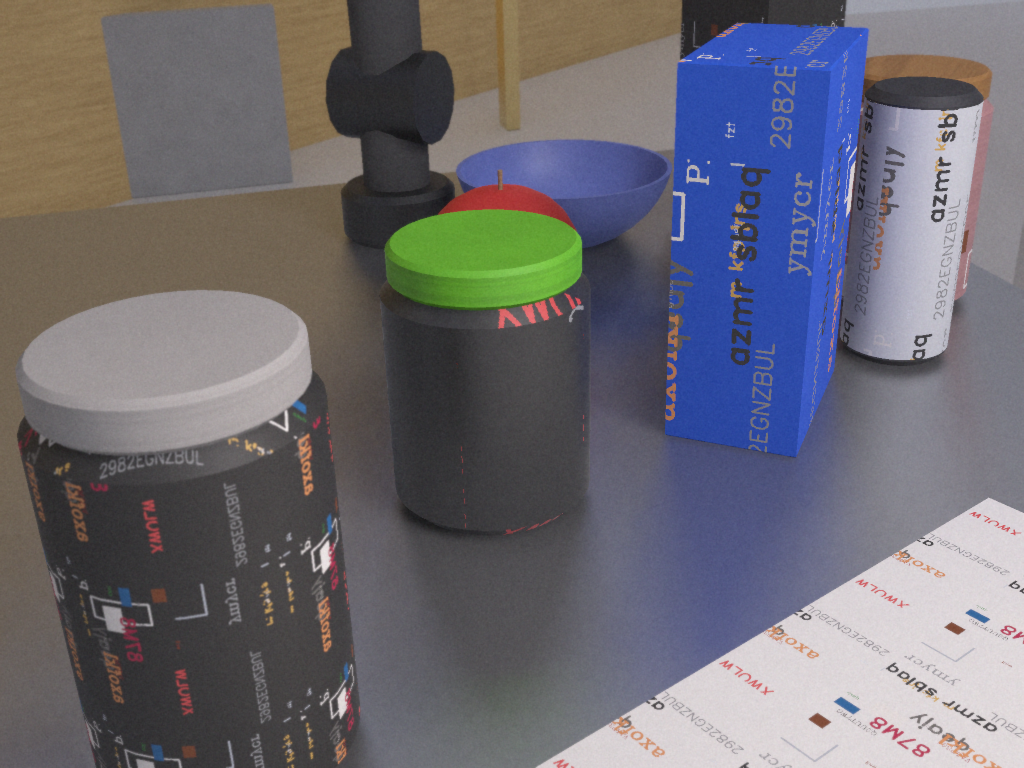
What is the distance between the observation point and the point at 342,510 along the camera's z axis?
18.95 inches

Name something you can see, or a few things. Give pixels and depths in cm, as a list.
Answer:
- jar (193,531): 28.5 cm

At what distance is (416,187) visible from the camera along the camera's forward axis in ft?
2.52

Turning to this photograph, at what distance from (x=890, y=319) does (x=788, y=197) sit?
0.14 m

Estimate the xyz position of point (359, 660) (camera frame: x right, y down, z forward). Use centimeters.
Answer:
(-5.1, 9.3, 39.6)

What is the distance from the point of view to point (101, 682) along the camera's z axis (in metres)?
0.31

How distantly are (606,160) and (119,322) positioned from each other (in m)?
0.55

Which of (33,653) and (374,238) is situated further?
(374,238)

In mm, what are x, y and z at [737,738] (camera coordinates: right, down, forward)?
(69, 108, 358)

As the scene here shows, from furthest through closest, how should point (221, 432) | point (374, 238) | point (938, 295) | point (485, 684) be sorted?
point (374, 238), point (938, 295), point (485, 684), point (221, 432)

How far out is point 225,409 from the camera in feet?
0.92

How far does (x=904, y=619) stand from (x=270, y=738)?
0.722 feet

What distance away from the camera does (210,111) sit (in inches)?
119.24

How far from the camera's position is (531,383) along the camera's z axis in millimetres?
430

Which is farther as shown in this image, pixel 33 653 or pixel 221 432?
pixel 33 653

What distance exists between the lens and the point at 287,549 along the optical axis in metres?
0.30

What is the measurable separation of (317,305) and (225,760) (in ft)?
1.30

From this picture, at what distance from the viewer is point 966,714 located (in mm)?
364
